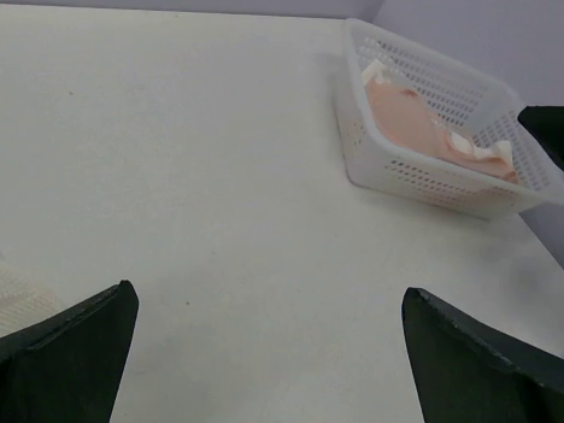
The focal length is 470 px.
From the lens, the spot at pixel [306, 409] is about 42.5 centimeters away.
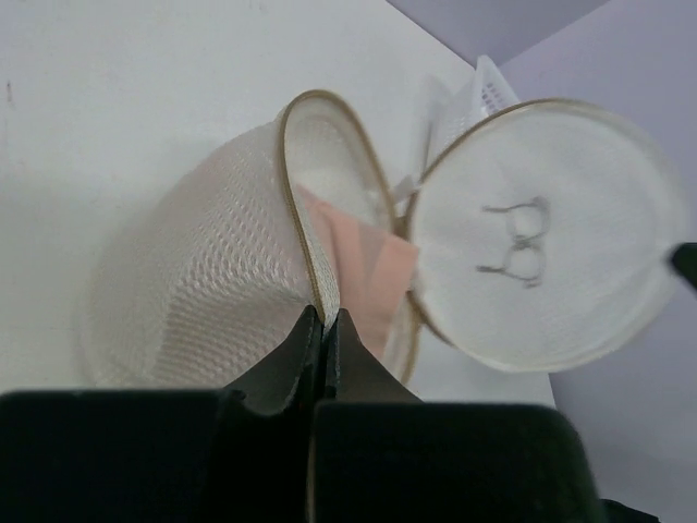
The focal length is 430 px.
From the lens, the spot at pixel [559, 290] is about 25.6 centimeters away.
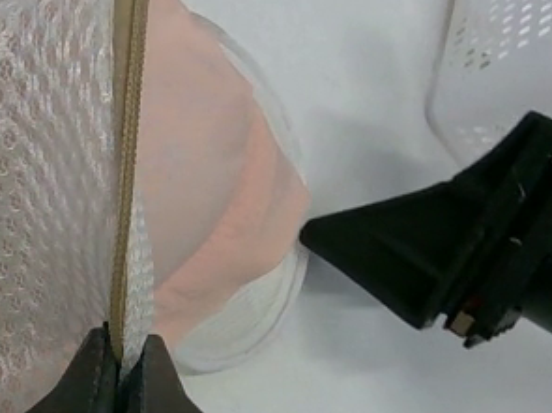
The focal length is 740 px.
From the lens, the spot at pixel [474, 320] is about 32.3 centimeters away.
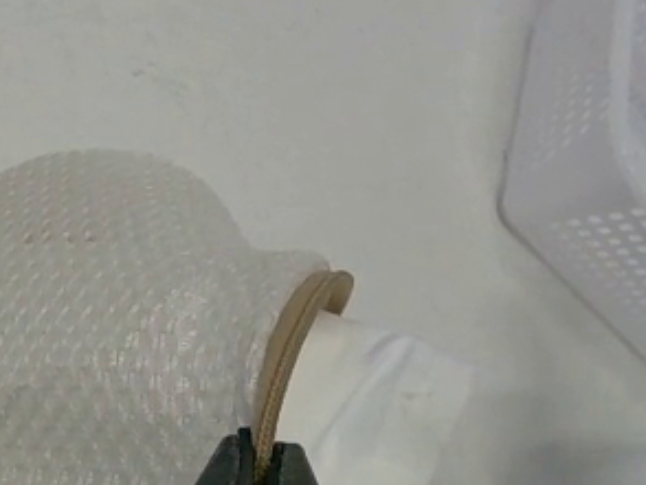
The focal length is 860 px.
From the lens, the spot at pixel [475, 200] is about 52.9 centimeters away.
